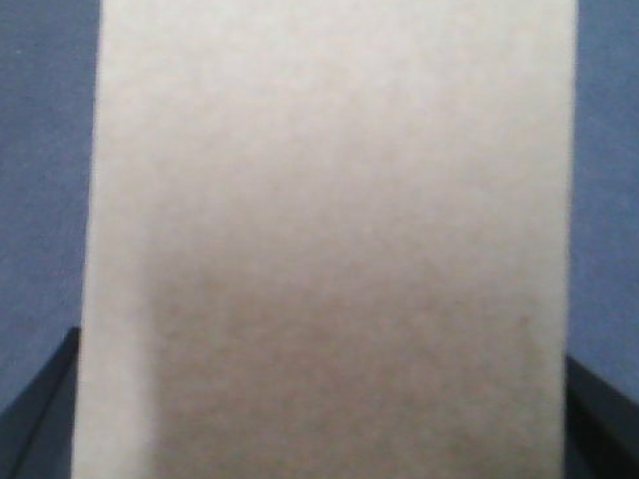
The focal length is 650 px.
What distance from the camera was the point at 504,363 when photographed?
0.076 metres

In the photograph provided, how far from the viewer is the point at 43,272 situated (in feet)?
1.045

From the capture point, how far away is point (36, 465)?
0.260 ft

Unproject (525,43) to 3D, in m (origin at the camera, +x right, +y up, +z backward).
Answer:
(0.024, 0.023, -0.075)

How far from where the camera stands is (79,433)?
77 millimetres

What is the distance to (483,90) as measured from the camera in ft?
0.245

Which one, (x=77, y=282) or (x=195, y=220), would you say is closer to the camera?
(x=195, y=220)

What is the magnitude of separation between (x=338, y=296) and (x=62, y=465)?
45mm

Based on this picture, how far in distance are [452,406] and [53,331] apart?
0.889ft

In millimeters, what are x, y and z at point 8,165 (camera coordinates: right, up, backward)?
(-166, 39, -339)

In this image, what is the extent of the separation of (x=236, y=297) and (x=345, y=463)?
22 millimetres

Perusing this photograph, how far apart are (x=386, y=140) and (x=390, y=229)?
0.033 ft

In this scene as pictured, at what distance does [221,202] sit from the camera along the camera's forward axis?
0.074 m

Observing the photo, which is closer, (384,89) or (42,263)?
(384,89)

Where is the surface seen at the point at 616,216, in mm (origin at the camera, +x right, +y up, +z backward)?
(162, 13, -367)

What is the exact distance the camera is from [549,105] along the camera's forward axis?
0.076 m

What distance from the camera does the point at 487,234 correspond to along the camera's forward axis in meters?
0.075

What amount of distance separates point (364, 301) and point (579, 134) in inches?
13.18

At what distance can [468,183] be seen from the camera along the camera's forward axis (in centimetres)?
7.4

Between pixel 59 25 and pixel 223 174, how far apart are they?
35.3cm
